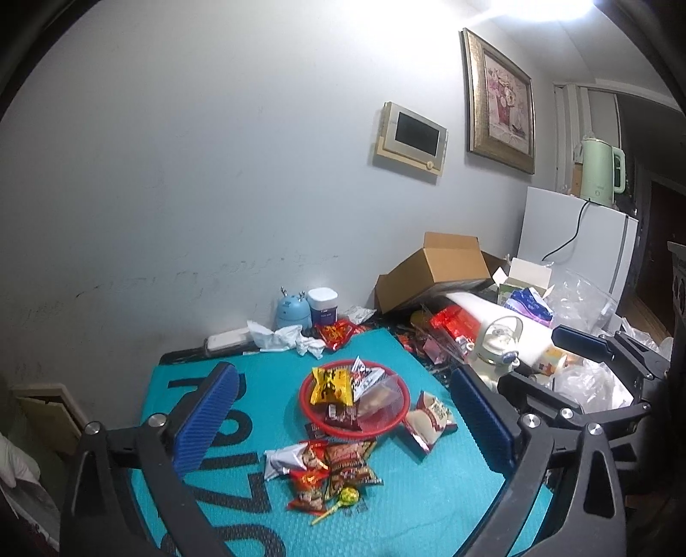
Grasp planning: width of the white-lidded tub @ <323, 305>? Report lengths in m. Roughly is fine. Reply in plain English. In reality, the white-lidded tub @ <323, 305> is 0.07m wide.
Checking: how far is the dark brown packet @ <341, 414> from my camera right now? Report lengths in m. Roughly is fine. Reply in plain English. The range from the camera to the dark brown packet @ <341, 414> is 0.40m.
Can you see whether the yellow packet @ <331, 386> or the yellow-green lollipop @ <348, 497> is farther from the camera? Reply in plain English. Between the yellow packet @ <331, 386> and the yellow-green lollipop @ <348, 497>, the object deeper in the scene is the yellow packet.
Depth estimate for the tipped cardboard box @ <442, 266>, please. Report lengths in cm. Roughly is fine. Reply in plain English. In this image, the depth of the tipped cardboard box @ <442, 266> is roughly 58cm.
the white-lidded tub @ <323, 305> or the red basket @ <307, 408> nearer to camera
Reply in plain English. Of the two, the white-lidded tub @ <323, 305> and the red basket @ <307, 408>, the one nearest the camera is the red basket.
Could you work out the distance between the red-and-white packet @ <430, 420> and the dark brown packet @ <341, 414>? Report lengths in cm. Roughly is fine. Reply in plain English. The Euclidean distance from the red-and-white packet @ <430, 420> to the dark brown packet @ <341, 414> measures 14cm.
